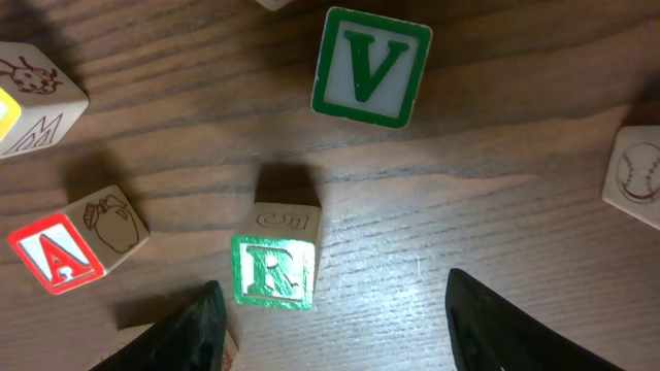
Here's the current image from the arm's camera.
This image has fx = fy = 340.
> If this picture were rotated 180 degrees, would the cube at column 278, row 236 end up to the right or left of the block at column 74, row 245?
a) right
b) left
b
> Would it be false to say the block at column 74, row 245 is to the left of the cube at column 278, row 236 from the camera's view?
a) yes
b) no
b
